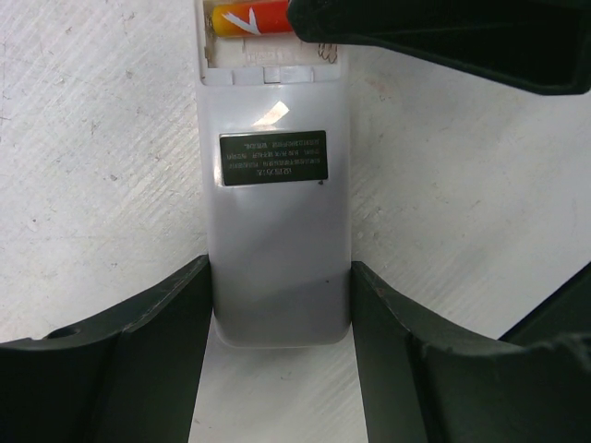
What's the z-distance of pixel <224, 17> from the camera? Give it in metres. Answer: 0.122 m
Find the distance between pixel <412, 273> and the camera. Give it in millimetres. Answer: 161 mm
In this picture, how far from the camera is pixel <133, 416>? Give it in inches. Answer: 2.9 in
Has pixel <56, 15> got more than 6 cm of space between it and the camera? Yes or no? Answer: Yes
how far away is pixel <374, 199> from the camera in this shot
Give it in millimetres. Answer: 152 mm
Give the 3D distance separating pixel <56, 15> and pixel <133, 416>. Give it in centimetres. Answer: 13.8 cm
